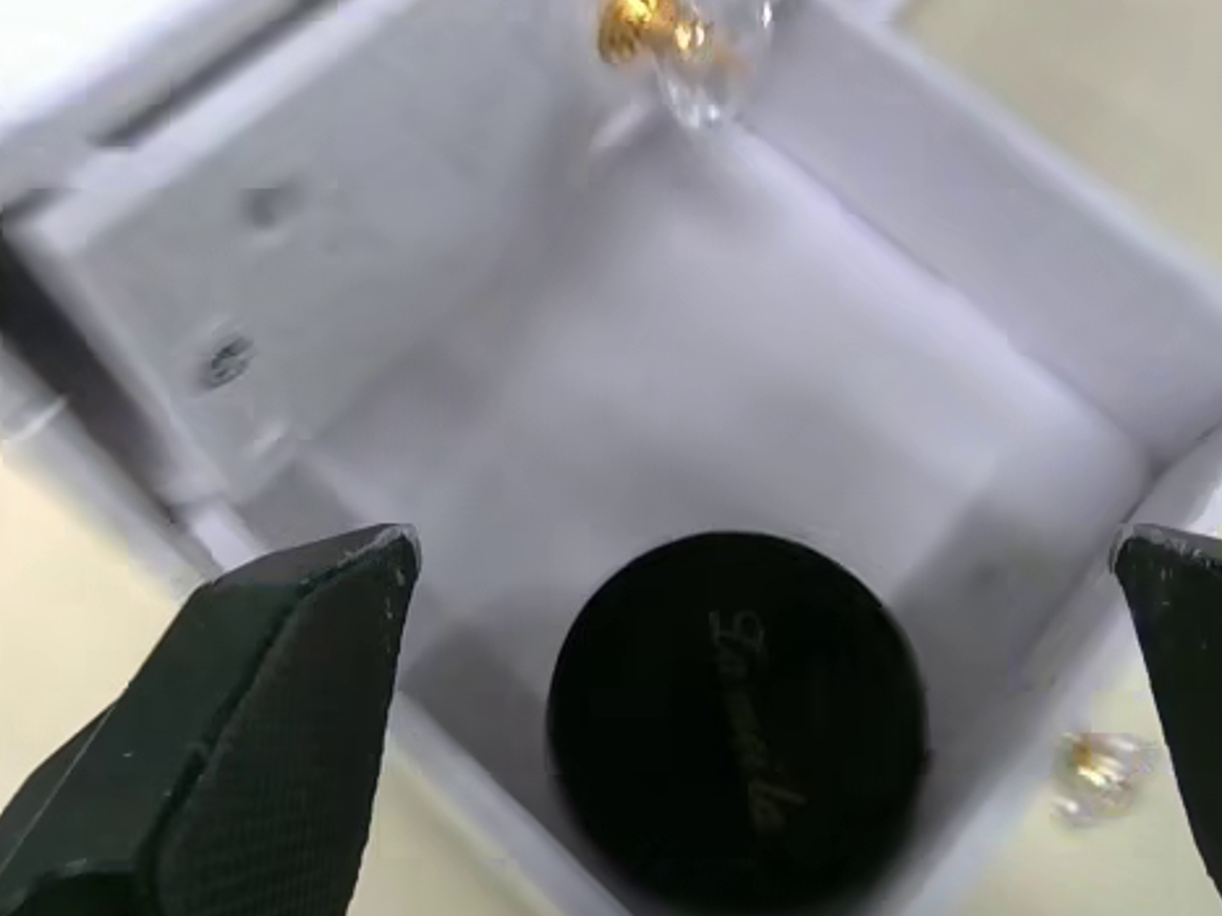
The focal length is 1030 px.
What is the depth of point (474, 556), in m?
0.183
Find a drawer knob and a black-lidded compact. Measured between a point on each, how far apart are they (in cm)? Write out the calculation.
Drawer knob: pixel (705, 56), depth ≈ 14.7 cm
Black-lidded compact: pixel (733, 718), depth ≈ 13.2 cm
Difference in the image plane ≈ 9.1 cm
Depth difference = 14.7 - 13.2 = 1.5 cm
Total distance = sqrt(difference in the image plane^2 + depth difference^2) = sqrt(9.1^2 + 1.5^2) = 9.2 cm
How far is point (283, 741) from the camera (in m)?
0.069
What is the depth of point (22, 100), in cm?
9.1
